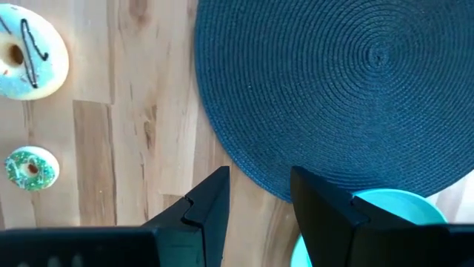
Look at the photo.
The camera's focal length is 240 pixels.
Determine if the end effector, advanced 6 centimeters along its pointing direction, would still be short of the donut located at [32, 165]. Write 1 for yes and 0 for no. 1
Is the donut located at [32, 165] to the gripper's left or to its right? Left.
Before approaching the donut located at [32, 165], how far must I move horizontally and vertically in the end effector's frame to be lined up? Left 24.1 centimeters and down 6.9 centimeters.
